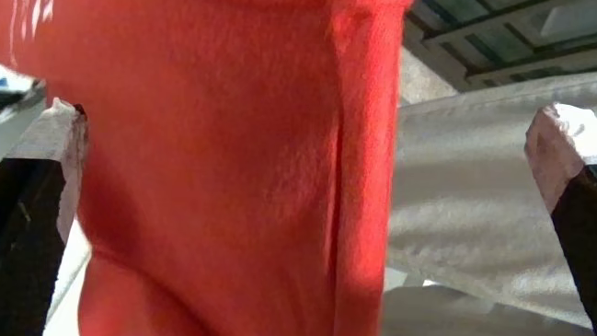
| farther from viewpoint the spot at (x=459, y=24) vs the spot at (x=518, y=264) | the spot at (x=459, y=24) |
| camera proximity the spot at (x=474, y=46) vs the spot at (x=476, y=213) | the spot at (x=476, y=213) |
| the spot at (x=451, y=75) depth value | 132.6 centimeters |
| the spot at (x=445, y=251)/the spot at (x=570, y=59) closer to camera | the spot at (x=445, y=251) |
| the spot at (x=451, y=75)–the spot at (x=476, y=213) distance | 88.5 centimeters |
